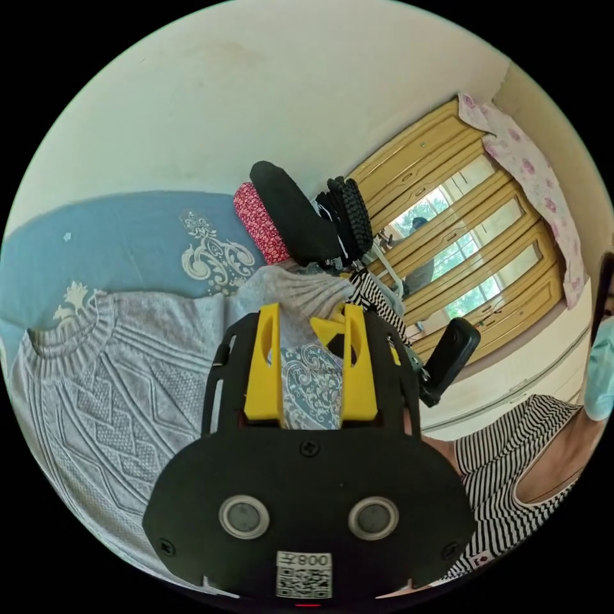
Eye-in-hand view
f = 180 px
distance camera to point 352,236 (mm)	929
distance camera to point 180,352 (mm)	305
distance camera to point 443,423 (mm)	1621
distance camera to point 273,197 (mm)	583
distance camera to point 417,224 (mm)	1221
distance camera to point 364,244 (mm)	937
